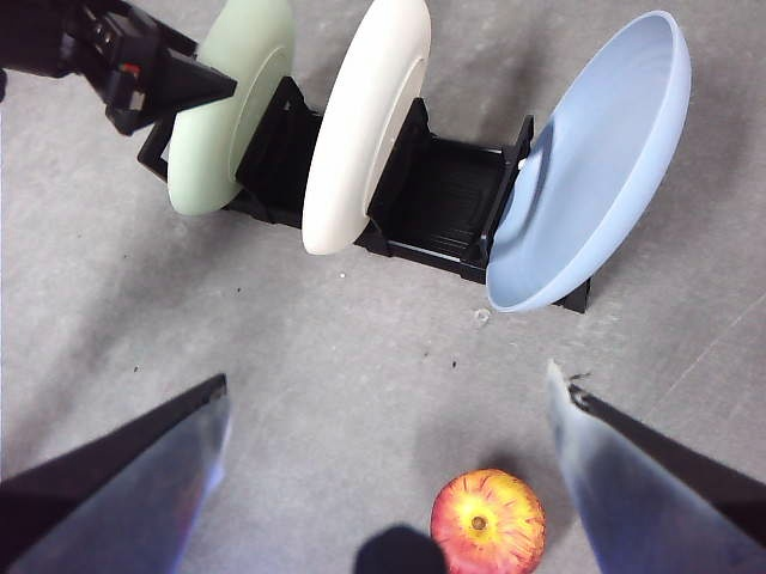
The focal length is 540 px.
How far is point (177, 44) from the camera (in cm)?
37.5
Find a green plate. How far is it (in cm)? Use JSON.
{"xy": [229, 108], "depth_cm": 39.6}
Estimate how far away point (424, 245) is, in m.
0.45
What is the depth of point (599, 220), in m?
0.27
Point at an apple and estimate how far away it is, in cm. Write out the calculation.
Position in the image: (490, 521)
Edge pixels: (431, 521), (545, 521)
Size in pixels = 545 − 431 = 114 px
True size ≈ 6.9 cm
Distance from the camera = focal length × true size / size in pixels = 540 × 6.9 / 114 = 32.7 cm
